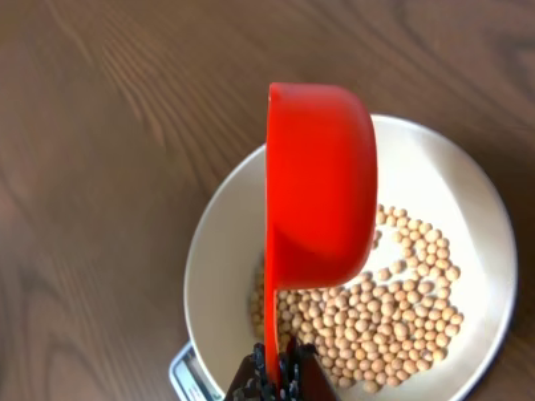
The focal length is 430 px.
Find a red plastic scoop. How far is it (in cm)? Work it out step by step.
Location: (320, 136)
Opposite edges: (268, 234), (372, 235)
Size in the image = √((372 − 268)² + (235 − 234)²) = 104 px
Real size ≈ 2.5 cm
Distance = focal length × real size ÷ size in the image = 430 × 2.5 ÷ 104 = 10.3 cm
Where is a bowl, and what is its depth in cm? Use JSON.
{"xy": [436, 183], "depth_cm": 21.5}
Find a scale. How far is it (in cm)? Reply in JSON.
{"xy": [199, 396], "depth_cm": 31.6}
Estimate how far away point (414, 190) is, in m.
0.24
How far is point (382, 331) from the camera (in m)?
0.24
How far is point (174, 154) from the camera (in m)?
0.44
